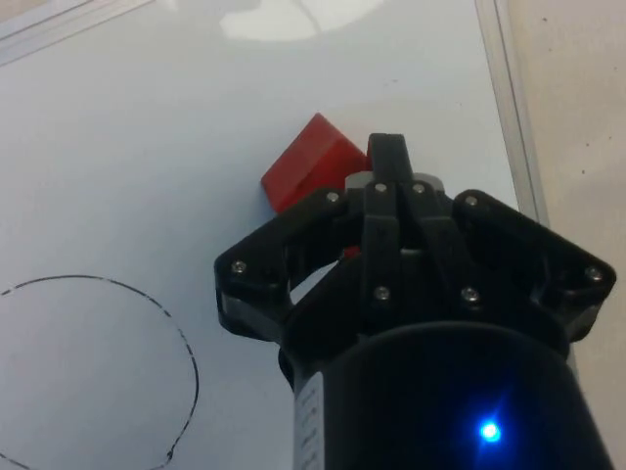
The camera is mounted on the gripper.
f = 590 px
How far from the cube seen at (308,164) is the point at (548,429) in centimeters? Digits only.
19.5

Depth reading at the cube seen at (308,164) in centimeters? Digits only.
27.9

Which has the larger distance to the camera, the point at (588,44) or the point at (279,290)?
point at (588,44)

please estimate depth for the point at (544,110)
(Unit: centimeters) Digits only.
34.3

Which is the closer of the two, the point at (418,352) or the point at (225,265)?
point at (418,352)

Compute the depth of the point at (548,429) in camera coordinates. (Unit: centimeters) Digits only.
10.1

